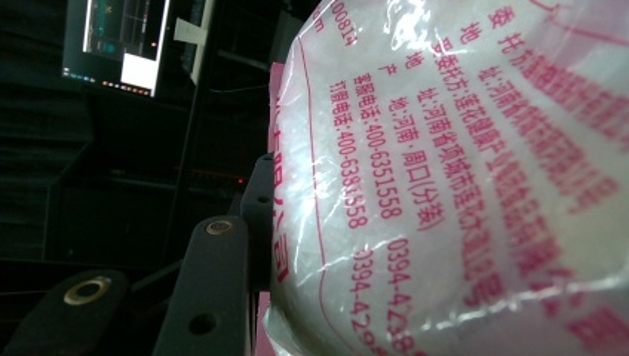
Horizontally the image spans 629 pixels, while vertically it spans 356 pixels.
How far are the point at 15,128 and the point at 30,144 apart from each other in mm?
110

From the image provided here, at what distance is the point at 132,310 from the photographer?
61mm

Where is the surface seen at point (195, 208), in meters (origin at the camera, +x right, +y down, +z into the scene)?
(-0.638, 0.161, 1.721)

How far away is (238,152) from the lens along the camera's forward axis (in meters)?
1.996

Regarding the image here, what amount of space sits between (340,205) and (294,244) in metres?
0.014

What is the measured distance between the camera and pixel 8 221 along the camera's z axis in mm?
1989

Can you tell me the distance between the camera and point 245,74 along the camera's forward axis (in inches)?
75.48

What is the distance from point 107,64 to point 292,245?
1.996 meters

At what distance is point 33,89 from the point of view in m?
1.829

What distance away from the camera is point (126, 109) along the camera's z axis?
1.862 metres

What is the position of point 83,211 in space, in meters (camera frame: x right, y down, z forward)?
(-1.073, 0.153, 1.486)

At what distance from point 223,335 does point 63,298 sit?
0.101ft

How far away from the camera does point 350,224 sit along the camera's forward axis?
0.070 meters

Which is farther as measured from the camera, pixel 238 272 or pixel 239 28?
pixel 239 28

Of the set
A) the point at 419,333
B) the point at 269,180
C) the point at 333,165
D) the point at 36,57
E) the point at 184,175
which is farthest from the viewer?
the point at 36,57

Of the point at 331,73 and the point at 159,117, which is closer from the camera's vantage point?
the point at 331,73

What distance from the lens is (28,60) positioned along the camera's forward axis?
1.788m

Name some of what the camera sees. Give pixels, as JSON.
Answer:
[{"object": "bag", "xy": [462, 184]}]
